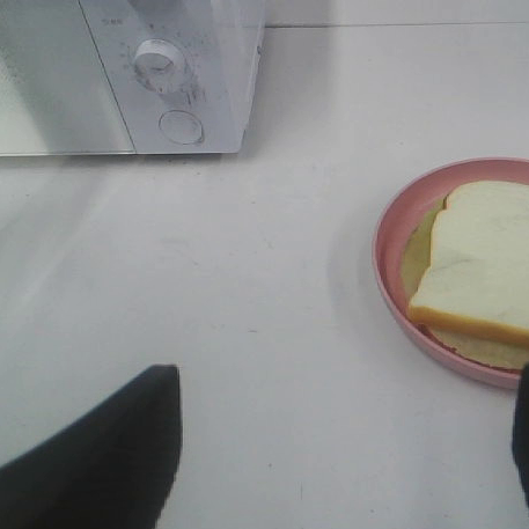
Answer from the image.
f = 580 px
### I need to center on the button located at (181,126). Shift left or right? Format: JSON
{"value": "left"}

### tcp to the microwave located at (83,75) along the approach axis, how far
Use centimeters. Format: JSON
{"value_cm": 38.0}

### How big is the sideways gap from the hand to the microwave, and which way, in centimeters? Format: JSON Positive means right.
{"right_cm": -20.0}

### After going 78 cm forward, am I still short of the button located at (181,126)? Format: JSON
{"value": false}

